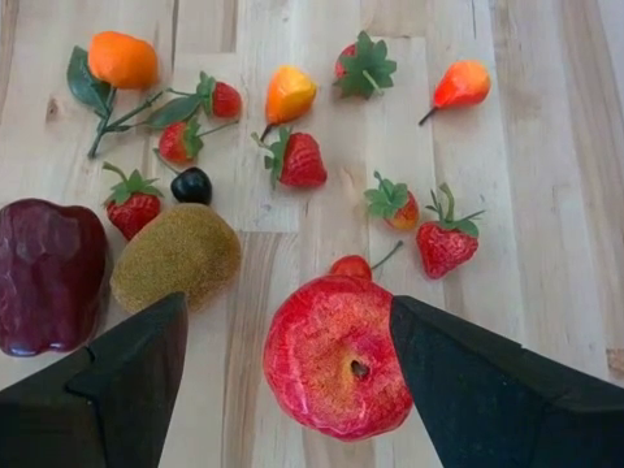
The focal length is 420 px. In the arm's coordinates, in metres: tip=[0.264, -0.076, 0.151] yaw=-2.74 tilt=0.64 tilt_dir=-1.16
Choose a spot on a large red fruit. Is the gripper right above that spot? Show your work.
Large red fruit: at (330, 362)
Spot straight below the gripper: (276, 335)
Gap right in the image: about 0.023 m
Gap up in the image: about -0.012 m
Image right, in the arm's axes = (cos(yaw), sin(yaw)) = (cos(-2.74), sin(-2.74)) = (-0.920, -0.391)
Image up, in the arm's axes = (-sin(yaw), cos(yaw)) = (0.391, -0.920)
Move = gap right * image right + gap up * image up = 0.023 * (-0.920, -0.391) + (-0.012) * (0.391, -0.920) = (-0.026, 0.002) m
Goal = tip + move = (0.264, -0.076) + (-0.026, 0.002) = (0.238, -0.074) m
Distance to move = sqrt((-0.026)^2 + 0.002^2) = 0.026 m
Lined up (within 0.02 m)? 0.026 >= 0.02, so no
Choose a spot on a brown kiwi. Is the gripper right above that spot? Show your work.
Brown kiwi: at (180, 255)
Spot straight below the gripper: (276, 335)
Gap right in the image: about -0.047 m
Gap up in the image: about 0.040 m
Image right, in the arm's axes = (cos(yaw), sin(yaw)) = (cos(-2.74), sin(-2.74)) = (-0.920, -0.391)
Image up, in the arm's axes = (-sin(yaw), cos(yaw)) = (0.391, -0.920)
Move = gap right * image right + gap up * image up = -0.047 * (-0.920, -0.391) + 0.040 * (0.391, -0.920) = (0.059, -0.018) m
Goal = tip + move = (0.264, -0.076) + (0.059, -0.018) = (0.323, -0.094) m
Distance to move = sqrt(0.059^2 + (-0.018)^2) = 0.062 m
Lined up (within 0.02 m)? 0.062 >= 0.02, so no
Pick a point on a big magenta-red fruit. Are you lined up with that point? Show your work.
Big magenta-red fruit: at (44, 248)
Spot straight below the gripper: (276, 335)
Gap right in the image: about -0.115 m
Gap up in the image: about 0.041 m
Image right, in the arm's axes = (cos(yaw), sin(yaw)) = (cos(-2.74), sin(-2.74)) = (-0.920, -0.391)
Image up, in the arm's axes = (-sin(yaw), cos(yaw)) = (0.391, -0.920)
Move = gap right * image right + gap up * image up = -0.115 * (-0.920, -0.391) + 0.041 * (0.391, -0.920) = (0.122, 0.007) m
Goal = tip + move = (0.264, -0.076) + (0.122, 0.007) = (0.386, -0.069) m
Distance to move = sqrt(0.122^2 + 0.007^2) = 0.122 m
Lined up (within 0.02 m)? 0.122 >= 0.02, so no
